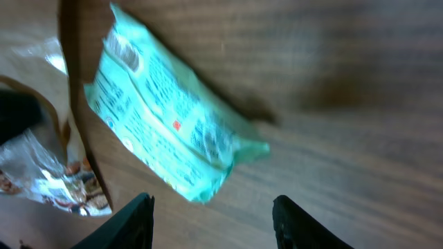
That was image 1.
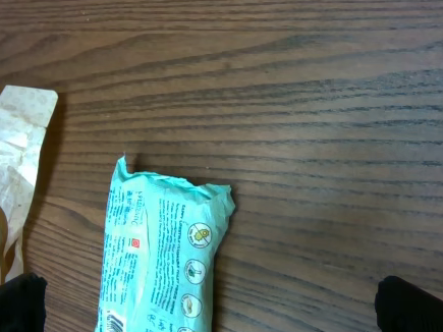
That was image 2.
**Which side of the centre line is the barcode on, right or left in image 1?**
Left.

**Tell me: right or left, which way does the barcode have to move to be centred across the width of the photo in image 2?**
Right.

